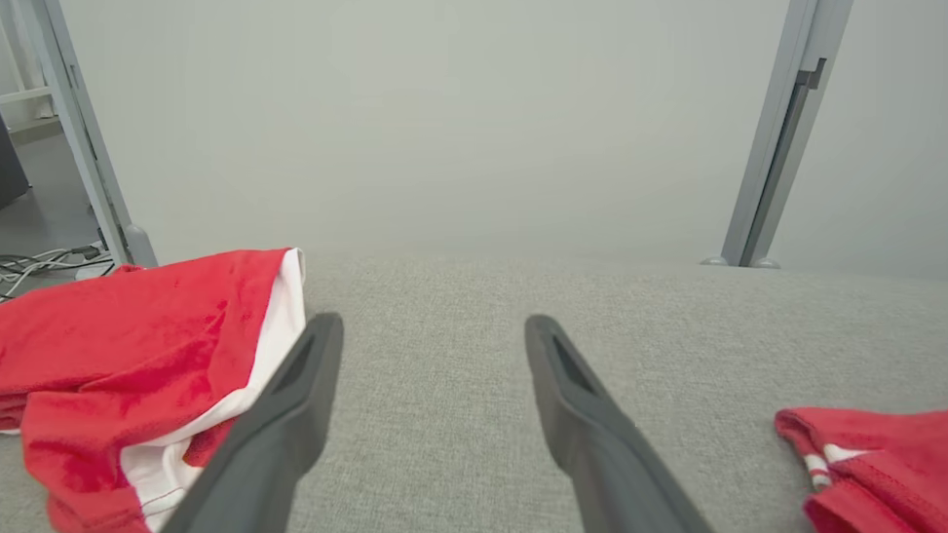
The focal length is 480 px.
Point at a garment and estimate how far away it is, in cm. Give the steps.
Position in the image: (112, 366)
Edge pixels: (25, 462), (245, 251)
Apparent size = √((245 − 25)² + (462 − 251)²) = 305 px
Actual size ≈ 16.1 cm
Distance = focal length × actual size / apparent size = 480 × 16.1 / 305 = 25.3 cm
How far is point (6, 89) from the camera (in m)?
2.451
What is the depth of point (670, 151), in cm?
60.8
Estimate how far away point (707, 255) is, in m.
0.663
